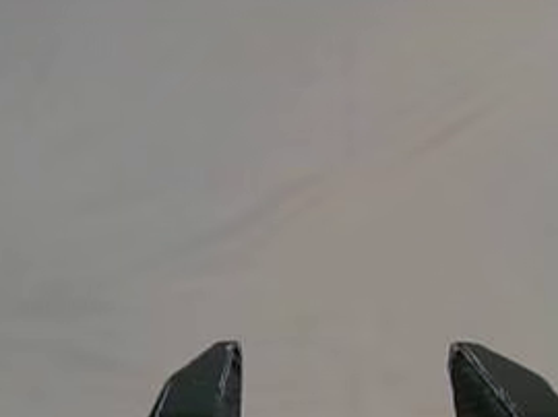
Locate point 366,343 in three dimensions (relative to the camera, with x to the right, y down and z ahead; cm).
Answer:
(5.4, 8.4, 52.0)

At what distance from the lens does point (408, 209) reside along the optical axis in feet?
2.021

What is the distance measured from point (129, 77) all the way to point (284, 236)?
10.73 inches

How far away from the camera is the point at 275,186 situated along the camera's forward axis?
25.49 inches

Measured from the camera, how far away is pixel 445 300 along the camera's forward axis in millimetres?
543

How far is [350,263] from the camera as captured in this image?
0.576 m

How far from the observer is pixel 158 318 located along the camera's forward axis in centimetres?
54.8

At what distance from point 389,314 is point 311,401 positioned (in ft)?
0.276

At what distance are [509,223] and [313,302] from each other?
0.509ft

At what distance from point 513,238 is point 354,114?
19.6cm

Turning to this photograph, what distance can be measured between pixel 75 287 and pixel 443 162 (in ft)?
0.960

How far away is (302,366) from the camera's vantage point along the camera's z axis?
50.8cm

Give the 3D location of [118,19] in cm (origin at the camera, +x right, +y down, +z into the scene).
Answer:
(-16.1, -18.8, 86.1)

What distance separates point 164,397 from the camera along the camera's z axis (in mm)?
92

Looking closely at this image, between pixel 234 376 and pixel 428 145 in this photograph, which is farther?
pixel 428 145

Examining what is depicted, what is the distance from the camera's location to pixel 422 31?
807 mm

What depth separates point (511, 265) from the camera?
56.2 cm

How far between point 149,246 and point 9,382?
140mm

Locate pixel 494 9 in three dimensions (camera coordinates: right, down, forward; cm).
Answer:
(20.8, -19.1, 82.8)
